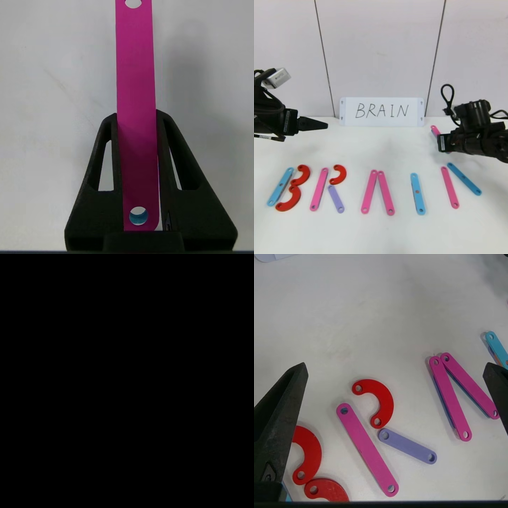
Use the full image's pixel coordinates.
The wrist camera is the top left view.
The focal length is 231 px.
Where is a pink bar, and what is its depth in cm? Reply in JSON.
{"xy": [135, 87], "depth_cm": 11.5}
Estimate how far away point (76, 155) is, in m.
0.165
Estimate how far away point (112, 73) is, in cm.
17.4
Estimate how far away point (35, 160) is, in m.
0.167
